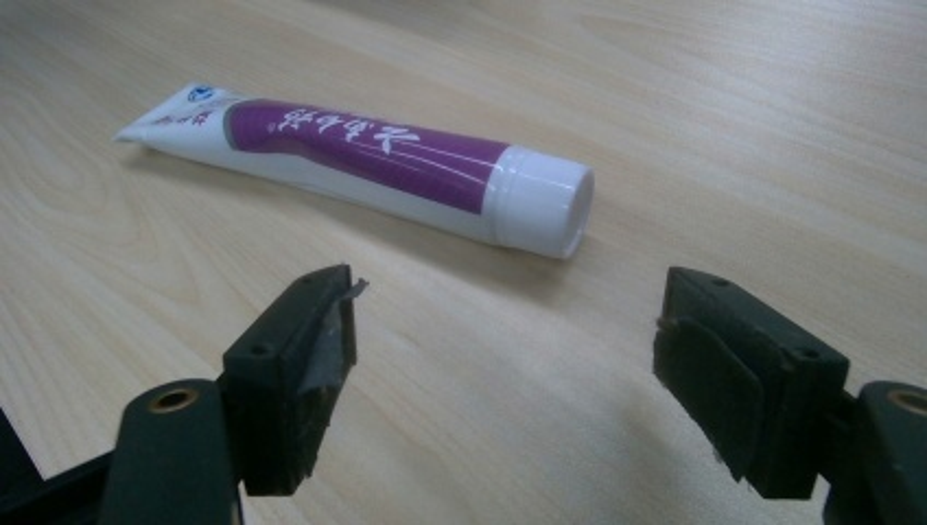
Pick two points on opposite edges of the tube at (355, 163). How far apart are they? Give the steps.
Physical span: about 2.9 cm
Opposite edges: (346, 200), (368, 118)
Span in pixels = sqrt((368 - 346)^2 + (200 - 118)^2) = 85 px
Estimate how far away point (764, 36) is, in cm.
19.0
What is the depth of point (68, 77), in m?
0.257
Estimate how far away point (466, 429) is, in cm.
12.8
